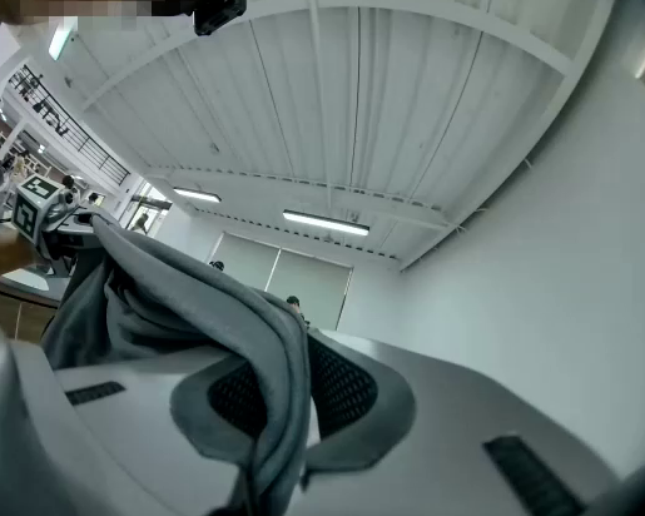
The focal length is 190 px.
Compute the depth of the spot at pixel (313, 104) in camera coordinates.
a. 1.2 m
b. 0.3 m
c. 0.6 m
a. 1.2 m
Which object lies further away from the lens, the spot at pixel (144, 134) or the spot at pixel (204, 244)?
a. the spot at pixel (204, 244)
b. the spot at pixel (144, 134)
a. the spot at pixel (204, 244)
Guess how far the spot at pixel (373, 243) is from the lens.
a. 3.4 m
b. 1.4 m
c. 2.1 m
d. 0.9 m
a. 3.4 m
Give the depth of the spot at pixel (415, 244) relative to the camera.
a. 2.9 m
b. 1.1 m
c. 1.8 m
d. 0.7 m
a. 2.9 m
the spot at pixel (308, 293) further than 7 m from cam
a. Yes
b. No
b. No
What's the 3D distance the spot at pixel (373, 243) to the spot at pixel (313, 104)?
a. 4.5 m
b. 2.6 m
b. 2.6 m
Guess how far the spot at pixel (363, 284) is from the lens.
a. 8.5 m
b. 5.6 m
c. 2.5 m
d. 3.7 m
d. 3.7 m
